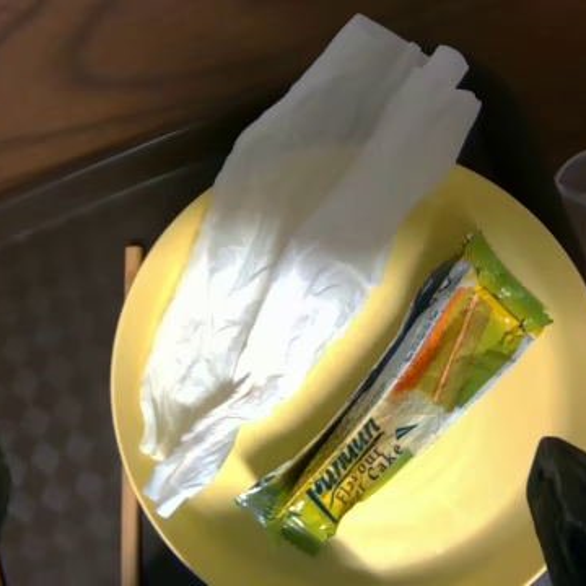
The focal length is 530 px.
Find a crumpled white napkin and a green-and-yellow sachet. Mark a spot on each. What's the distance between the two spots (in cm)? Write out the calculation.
Crumpled white napkin: pixel (284, 279), depth ~ 19.8 cm
Green-and-yellow sachet: pixel (414, 399), depth ~ 20.0 cm
Offset in the image plane ~ 6.7 cm
Depth offset = 20.0 - 19.8 = 0.2 cm
Straight-line distance = sqrt(offset in the image plane**2 + depth offset**2) = sqrt(6.7**2 + 0.2**2) = 6.7 cm
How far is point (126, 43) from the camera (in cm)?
24.8
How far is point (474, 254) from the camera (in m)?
0.194
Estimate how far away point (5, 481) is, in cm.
9.9
